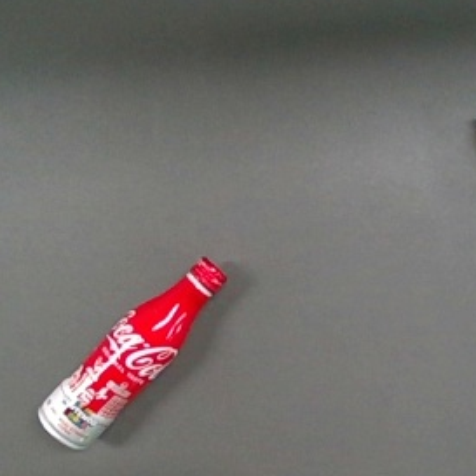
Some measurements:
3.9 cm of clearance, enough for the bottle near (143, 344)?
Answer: No.
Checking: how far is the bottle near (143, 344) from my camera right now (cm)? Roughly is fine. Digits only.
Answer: 53
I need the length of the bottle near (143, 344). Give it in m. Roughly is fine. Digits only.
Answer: 0.19
